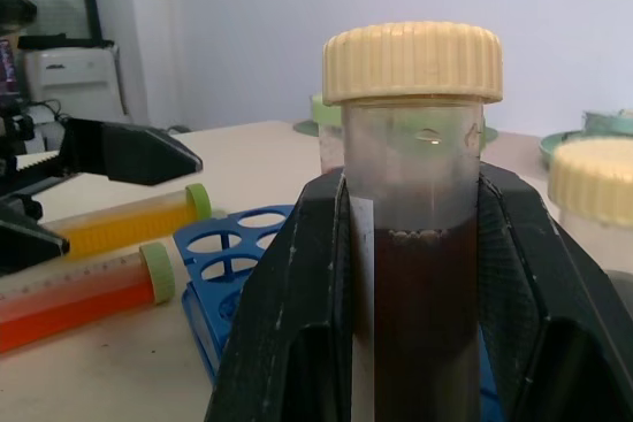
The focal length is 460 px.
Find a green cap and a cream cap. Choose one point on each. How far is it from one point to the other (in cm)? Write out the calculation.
Green cap: at (154, 253), depth ≈ 24.7 cm
Cream cap: at (612, 181), depth ≈ 10.1 cm
Gap in the image plane ≈ 17.6 cm
Depth gap = 24.7 - 10.1 = 14.6 cm
Total distance = sqrt(gap in the image plane^2 + depth gap^2) = sqrt(17.6^2 + 14.6^2) = 22.9 cm
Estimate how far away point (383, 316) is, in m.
0.080
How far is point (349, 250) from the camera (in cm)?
8.2
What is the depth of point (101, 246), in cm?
31.4
